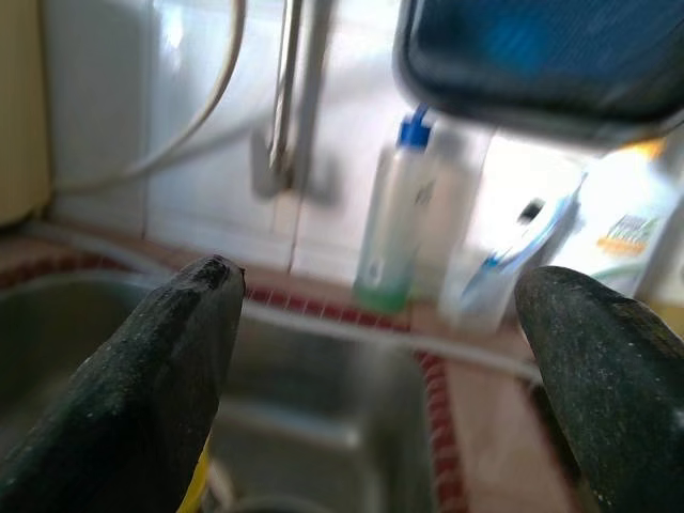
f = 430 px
1. At what distance from the camera does the spot at (265, 257) appear, in cm? No need to be exact. Reply in plain English.
In this image, the depth of the spot at (265, 257) is roughly 52cm.
2. At what distance from the camera does the spot at (482, 35) appear, in cm? No need to be exact. Reply in plain English.
In this image, the depth of the spot at (482, 35) is roughly 37cm.
3. At what distance from the camera does the spot at (557, 165) appear, in cm? No need to be exact. Reply in plain English.
In this image, the depth of the spot at (557, 165) is roughly 43cm.
4. At what distance from the camera does the spot at (558, 368) appear, in cm? No need to be exact. Reply in plain English.
In this image, the depth of the spot at (558, 368) is roughly 8cm.
